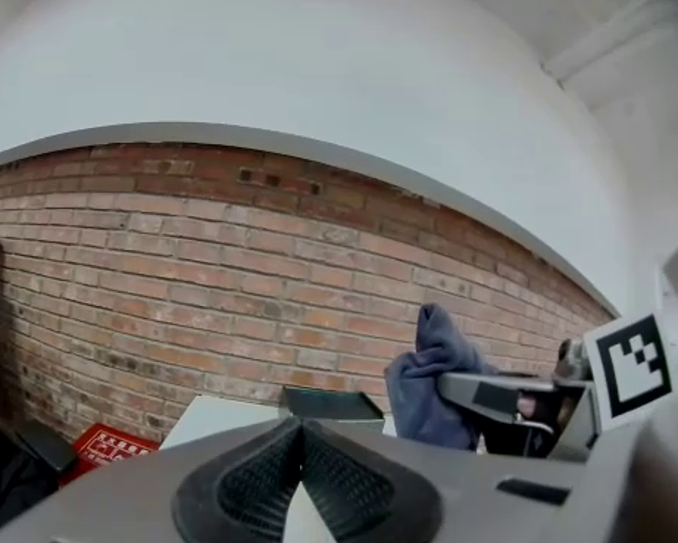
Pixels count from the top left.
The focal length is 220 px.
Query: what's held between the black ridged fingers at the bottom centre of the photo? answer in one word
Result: nothing
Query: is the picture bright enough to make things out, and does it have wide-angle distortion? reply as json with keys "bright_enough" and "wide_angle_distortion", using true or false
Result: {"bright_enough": true, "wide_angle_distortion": true}
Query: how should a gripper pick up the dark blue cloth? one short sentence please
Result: pinch a raised fold of the fabric gently and lift it slowly so it doesn't slip or snag.
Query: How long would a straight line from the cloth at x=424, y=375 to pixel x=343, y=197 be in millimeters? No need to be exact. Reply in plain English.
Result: Estimated: 545 mm.
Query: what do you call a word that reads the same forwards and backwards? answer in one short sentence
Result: a word like that is called a palindrome.
